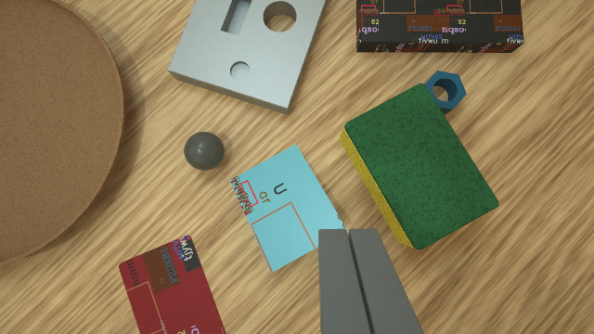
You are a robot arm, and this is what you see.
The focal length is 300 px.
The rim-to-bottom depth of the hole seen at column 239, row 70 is 4 mm.
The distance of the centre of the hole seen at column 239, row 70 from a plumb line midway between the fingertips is 122 mm.
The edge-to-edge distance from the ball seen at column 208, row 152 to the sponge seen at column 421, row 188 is 80 mm.
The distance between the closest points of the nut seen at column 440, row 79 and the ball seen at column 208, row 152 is 144 mm.
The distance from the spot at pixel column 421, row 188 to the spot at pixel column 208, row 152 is 133 mm.
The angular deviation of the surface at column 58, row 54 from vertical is 90 deg.
